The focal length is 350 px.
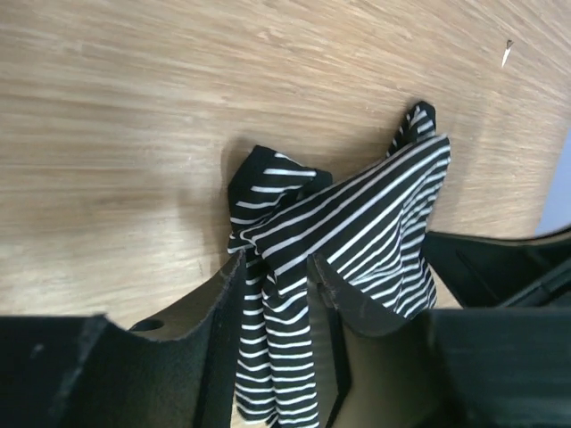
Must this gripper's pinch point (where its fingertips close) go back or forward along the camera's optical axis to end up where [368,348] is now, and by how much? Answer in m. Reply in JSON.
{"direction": "back", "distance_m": 0.105}

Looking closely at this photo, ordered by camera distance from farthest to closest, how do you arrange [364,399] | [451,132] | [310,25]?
[451,132]
[310,25]
[364,399]

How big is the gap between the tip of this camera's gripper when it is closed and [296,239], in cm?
4.8

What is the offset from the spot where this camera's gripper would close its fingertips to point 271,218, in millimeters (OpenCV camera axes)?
(-5, -17, 48)

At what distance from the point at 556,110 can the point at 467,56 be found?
287 mm

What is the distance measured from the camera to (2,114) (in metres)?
0.124

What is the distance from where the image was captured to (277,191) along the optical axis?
0.631 ft

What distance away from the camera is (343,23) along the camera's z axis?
209 mm

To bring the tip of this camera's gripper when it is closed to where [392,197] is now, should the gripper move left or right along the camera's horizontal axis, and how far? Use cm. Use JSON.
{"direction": "right", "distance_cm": 7.1}

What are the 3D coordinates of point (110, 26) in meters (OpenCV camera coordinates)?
(-0.069, -0.075, 0.136)

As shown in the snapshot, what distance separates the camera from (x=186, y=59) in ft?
0.518

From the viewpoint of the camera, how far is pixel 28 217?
137 millimetres

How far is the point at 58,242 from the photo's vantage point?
0.479 feet

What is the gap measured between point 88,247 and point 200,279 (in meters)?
0.061

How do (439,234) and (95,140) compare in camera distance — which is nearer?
(95,140)

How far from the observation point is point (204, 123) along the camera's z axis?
0.172m

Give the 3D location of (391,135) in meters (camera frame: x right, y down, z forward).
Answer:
(0.080, -0.061, 0.268)

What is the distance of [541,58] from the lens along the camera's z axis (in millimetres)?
404

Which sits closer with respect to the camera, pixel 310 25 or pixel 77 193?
pixel 77 193

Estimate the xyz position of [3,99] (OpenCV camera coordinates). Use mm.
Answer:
(-100, -41, 123)

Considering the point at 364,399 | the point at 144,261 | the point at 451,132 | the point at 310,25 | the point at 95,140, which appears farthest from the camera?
the point at 451,132

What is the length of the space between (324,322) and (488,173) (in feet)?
1.310

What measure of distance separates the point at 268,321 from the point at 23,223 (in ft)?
0.432

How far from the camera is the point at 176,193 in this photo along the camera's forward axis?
0.567 ft

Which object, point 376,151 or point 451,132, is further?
point 451,132

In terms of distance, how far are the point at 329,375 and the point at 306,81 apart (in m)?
0.172

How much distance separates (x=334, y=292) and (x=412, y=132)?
0.204m
